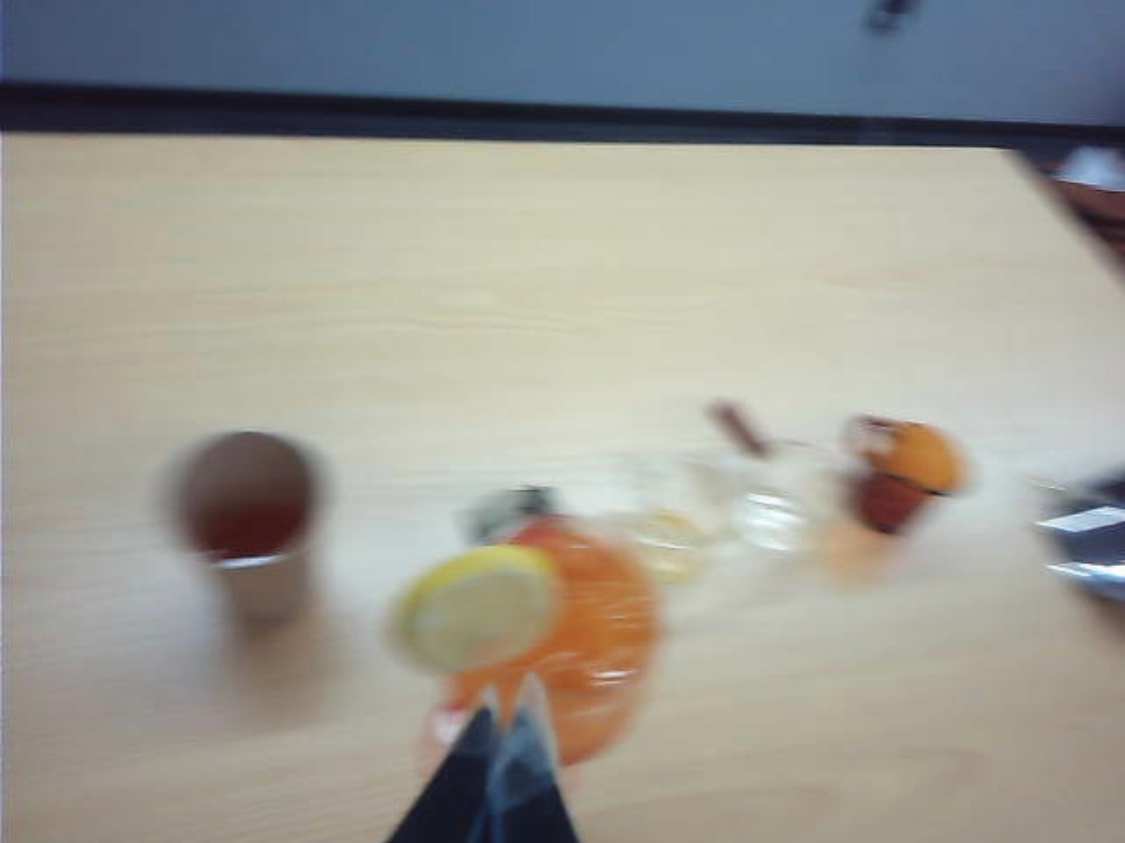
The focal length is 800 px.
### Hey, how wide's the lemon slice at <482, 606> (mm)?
about 51 millimetres

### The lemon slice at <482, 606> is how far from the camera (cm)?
about 24.4 centimetres

